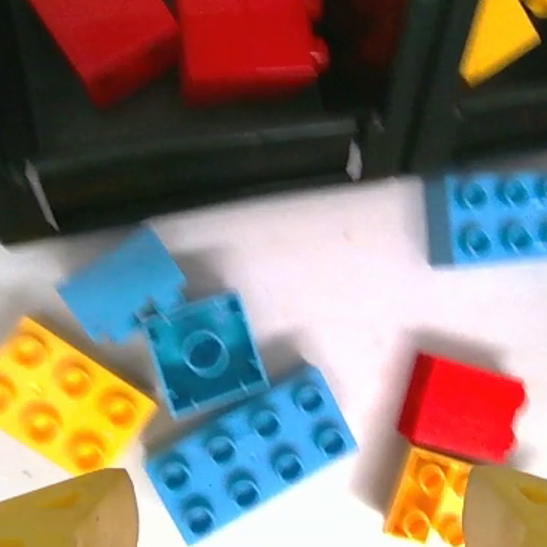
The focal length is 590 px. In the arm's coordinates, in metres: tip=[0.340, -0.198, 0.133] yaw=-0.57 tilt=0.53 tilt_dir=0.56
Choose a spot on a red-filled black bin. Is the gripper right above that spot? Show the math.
Red-filled black bin: at (187, 170)
Where the gripper would land: (227, 402)
Offset right in the image: about -0.014 m
Offset up in the image: about 0.068 m
Image right, in the arm's axes = (cos(yaw), sin(yaw)) = (cos(-0.57), sin(-0.57)) = (0.842, -0.540)
Image up, in the arm's axes = (-sin(yaw), cos(yaw)) = (0.540, 0.842)
Move = offset right * image right + offset up * image up = -0.014 * (0.842, -0.540) + 0.068 * (0.540, 0.842) = (0.025, 0.065) m
New position = tip + move = (0.340, -0.198) + (0.025, 0.065) = (0.365, -0.133) m
Distance to move = sqrt(0.025^2 + 0.065^2) = 0.070 m
Lined up (within 0.02 m)? 0.070 >= 0.02, so no
